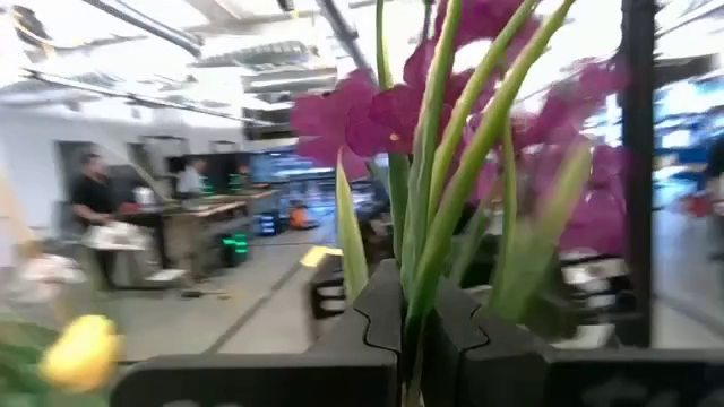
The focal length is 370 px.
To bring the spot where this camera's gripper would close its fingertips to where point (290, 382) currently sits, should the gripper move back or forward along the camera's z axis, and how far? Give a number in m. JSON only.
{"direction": "back", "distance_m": 0.075}

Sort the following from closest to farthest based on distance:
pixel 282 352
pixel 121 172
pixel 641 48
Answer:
pixel 641 48 < pixel 282 352 < pixel 121 172

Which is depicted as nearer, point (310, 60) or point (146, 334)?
point (146, 334)

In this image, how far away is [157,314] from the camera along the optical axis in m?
3.500

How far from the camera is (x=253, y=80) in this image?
531.5cm

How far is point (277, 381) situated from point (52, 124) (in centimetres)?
602.3

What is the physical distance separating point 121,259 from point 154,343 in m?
1.629

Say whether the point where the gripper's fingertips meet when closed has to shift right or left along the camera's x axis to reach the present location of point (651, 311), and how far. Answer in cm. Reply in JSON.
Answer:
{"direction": "right", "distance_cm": 38.3}

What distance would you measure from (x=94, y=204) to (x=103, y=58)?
180.6 centimetres

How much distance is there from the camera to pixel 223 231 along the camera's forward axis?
17.115 feet

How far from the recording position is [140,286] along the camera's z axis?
4.117 m

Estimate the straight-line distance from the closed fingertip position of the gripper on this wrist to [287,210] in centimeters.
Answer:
587.2

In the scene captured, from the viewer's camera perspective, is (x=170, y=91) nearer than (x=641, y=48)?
No

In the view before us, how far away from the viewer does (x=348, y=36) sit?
9.650 ft

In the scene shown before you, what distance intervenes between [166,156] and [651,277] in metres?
5.654

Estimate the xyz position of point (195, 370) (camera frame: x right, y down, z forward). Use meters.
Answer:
(-0.016, 0.016, 0.035)

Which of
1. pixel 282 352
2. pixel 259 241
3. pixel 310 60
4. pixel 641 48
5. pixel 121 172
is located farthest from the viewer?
pixel 259 241

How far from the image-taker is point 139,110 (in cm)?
500.1

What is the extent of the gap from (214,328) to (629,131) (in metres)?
3.350

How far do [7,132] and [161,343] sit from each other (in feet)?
11.504

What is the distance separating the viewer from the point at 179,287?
4.158 metres

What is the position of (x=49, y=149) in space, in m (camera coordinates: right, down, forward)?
(-3.908, -0.712, 4.482)

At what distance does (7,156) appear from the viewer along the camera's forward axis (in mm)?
4268

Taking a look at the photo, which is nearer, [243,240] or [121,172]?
[121,172]

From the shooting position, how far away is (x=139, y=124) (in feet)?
16.413

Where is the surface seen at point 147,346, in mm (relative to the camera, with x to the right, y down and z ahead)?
(-1735, 1113, 2897)

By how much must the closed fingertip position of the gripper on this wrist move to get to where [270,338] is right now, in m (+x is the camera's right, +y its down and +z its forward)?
(-0.761, 1.031, 2.806)
